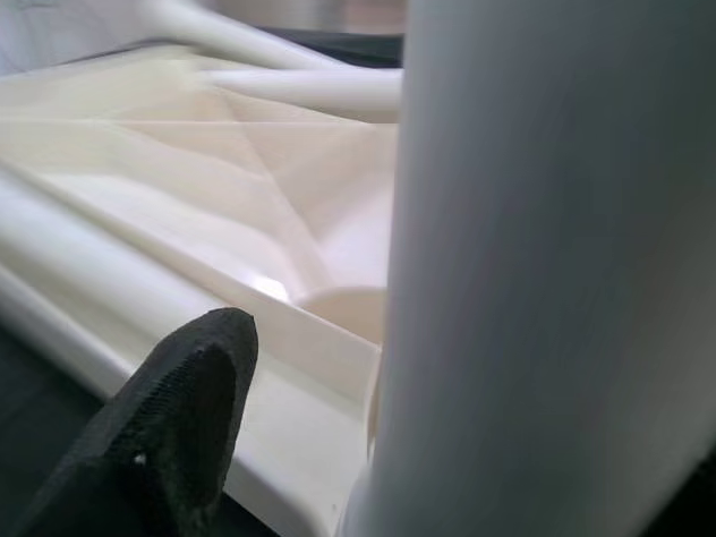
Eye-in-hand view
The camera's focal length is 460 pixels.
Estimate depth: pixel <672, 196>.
About 2.6 inches.
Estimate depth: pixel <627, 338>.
About 2.7 inches.
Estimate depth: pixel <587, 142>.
About 2.8 inches.
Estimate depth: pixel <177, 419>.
About 2.5 inches.
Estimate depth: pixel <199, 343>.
About 2.9 inches.
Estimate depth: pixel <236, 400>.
About 3.1 inches.
